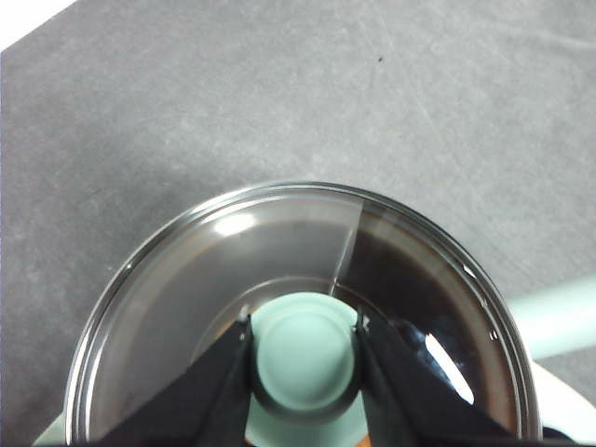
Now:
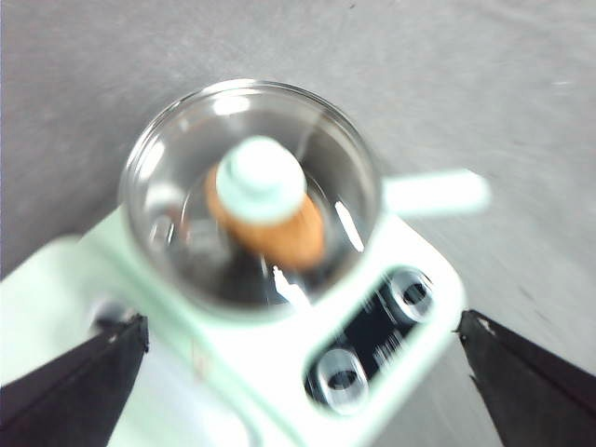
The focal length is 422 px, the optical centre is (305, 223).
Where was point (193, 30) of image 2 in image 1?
[193, 110]
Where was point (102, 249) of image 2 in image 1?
out of view
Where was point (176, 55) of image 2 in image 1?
[175, 142]
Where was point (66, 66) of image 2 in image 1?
[41, 171]
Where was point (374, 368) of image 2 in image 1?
out of view
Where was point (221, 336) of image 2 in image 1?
out of view
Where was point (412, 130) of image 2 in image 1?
[482, 201]
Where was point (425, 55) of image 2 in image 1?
[480, 105]
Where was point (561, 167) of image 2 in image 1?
out of view
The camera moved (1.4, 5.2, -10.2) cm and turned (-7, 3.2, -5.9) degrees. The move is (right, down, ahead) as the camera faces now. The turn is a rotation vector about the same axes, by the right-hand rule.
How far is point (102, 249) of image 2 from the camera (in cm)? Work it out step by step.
Same point in image 1: out of view, so can't triangulate
Estimated depth ≈ 30.7 cm
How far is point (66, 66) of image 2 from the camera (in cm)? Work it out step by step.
Same point in image 1: (41, 171)
Lens distortion: small
Corrected for the turn = (41, 171) rotated by (7, -3.2, 5.9) degrees = (9, 84)
Parallax in x = 9 − 66 = -57 px
Pixels from centre = 9 − 305 = -296 px
Depth = (focal length × move right − pixels from centre × move ahead) / parallax = (422 × 1.4 − (-296) × (-10.2)) / (-57) = (590.8 − 3019.2) / (-57) = -2428.4 / (-57) = 42.6 cm
